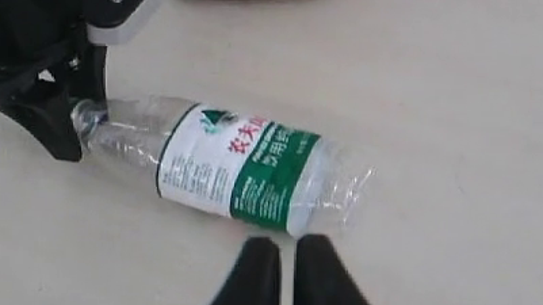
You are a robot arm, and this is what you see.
1. Could you tell me whether the bottle would fit into a gap 2.8 cm wide? Reply YES or NO.
NO
2. How long is the bottle physically?
Approximately 20.2 cm
